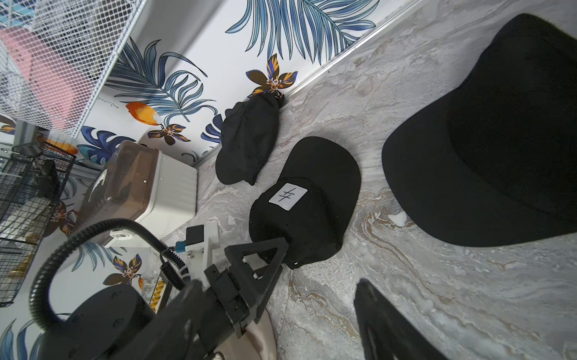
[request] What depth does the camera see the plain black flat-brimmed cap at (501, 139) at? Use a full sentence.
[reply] As far as I can tell, the plain black flat-brimmed cap at (501, 139) is 20.0 cm from the camera.
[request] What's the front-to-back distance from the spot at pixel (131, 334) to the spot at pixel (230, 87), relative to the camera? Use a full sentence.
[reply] The distance from the camera to the spot at pixel (230, 87) exceeds that to the spot at pixel (131, 334) by 31.8 cm.
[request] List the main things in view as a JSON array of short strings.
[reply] ["black cap with a white label", "plain black cap", "crumpled black cap", "robot arm with gripper", "white container with a brown lid", "white mesh basket", "black wire basket", "marbled surface", "leaf and flower patterned wall"]
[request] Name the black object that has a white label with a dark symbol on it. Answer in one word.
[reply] cap
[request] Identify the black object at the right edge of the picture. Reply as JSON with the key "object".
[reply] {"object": "cap"}
